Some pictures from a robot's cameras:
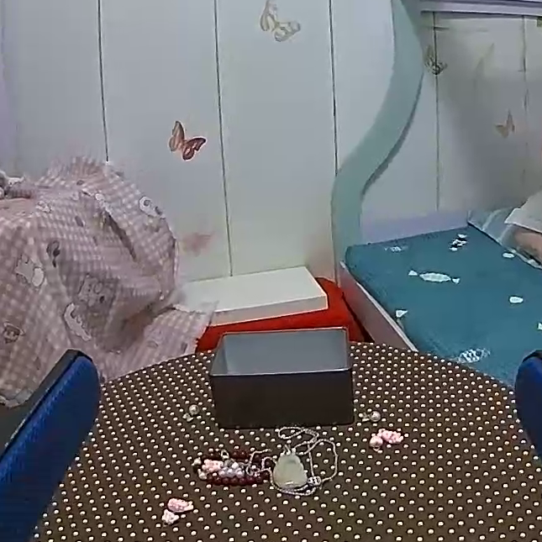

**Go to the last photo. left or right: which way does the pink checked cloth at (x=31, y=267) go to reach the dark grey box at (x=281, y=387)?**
Right.

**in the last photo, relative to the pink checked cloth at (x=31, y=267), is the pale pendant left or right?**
Right.

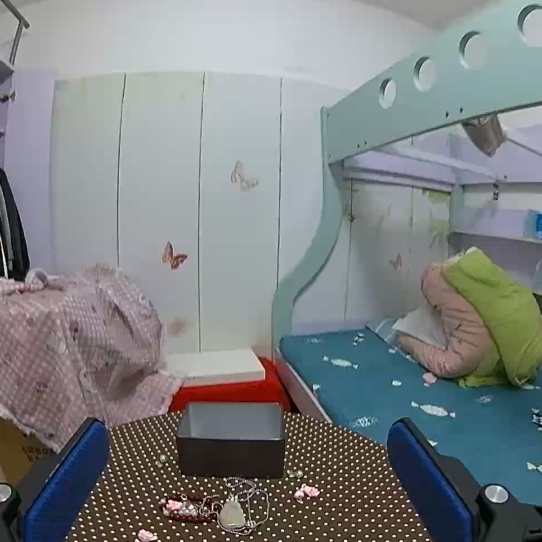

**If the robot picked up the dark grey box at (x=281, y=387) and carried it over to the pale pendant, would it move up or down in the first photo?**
Down.

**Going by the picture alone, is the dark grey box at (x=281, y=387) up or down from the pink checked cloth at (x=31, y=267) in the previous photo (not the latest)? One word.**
Down.

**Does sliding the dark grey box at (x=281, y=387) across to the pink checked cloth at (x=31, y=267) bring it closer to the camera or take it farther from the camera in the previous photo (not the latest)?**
Farther.

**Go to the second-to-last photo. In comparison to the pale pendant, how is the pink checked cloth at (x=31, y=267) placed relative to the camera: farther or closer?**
Farther.

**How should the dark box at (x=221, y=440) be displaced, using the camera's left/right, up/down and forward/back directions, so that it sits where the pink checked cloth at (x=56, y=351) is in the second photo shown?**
Left: 52.1 centimetres, up: 6.8 centimetres, forward: 47.1 centimetres.

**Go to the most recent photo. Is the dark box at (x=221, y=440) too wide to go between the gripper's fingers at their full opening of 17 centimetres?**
No.

